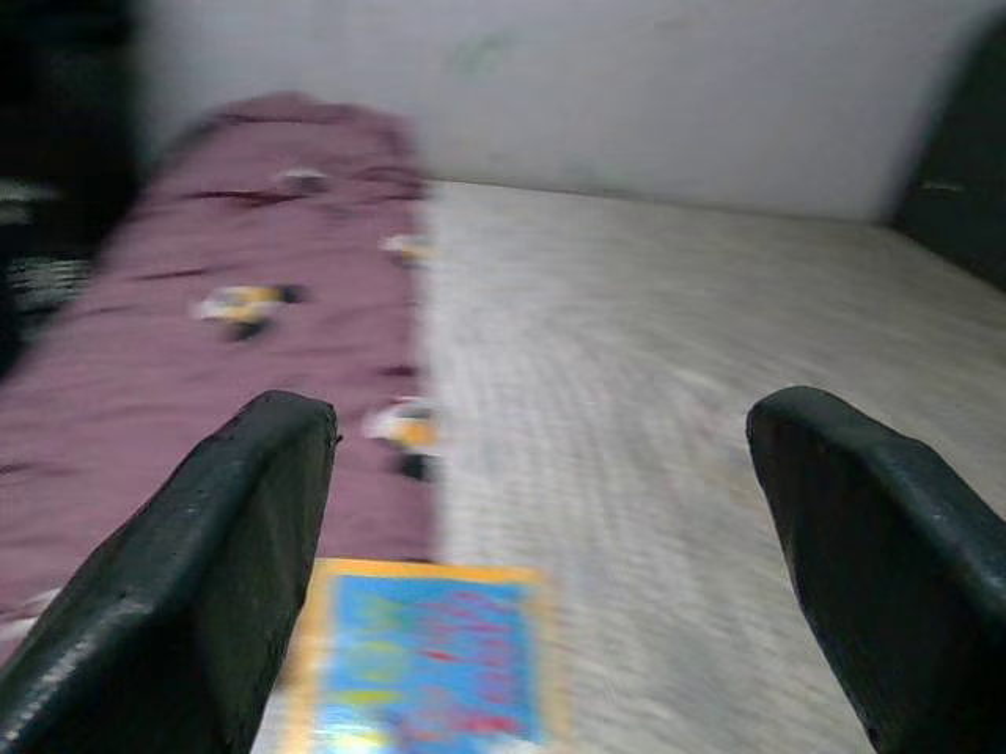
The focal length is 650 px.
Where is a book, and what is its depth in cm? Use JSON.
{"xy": [420, 658], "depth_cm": 46.3}
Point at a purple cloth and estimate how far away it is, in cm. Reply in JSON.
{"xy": [74, 478], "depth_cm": 56.4}
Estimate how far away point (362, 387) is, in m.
0.727
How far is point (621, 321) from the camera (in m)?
1.010
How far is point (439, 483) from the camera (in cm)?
64.9
